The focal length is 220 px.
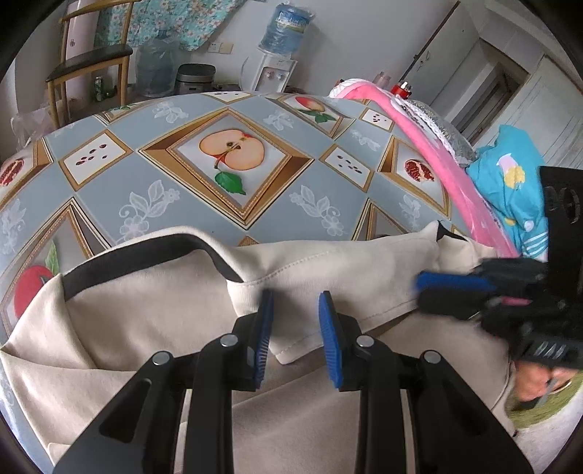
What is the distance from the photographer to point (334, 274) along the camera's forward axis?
0.430ft

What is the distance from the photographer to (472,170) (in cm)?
59.9

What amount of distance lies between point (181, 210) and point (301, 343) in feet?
0.398

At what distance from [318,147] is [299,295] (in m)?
0.205

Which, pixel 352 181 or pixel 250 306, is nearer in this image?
pixel 250 306

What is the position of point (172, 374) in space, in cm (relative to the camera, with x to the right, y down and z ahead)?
(-4.3, 4.6, 6.2)

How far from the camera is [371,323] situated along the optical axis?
0.133m

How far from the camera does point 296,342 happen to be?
4.61 inches

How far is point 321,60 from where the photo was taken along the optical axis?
1322mm

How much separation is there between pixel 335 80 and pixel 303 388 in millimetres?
2129

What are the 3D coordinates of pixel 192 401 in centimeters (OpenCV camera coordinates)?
(-3.0, 4.7, 5.1)

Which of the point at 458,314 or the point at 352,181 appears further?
the point at 352,181

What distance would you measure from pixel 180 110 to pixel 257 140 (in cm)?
10.5

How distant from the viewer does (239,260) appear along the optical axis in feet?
0.371

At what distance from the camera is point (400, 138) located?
13.63 inches

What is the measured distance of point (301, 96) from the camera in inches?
13.29

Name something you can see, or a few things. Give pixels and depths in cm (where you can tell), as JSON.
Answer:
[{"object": "pink basket", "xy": [437, 153], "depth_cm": 38.1}, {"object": "table", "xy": [233, 182], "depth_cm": 17.8}, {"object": "large cream garment", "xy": [153, 310], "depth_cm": 9.5}, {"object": "wooden chair", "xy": [87, 66]}]

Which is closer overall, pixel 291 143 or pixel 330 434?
pixel 330 434
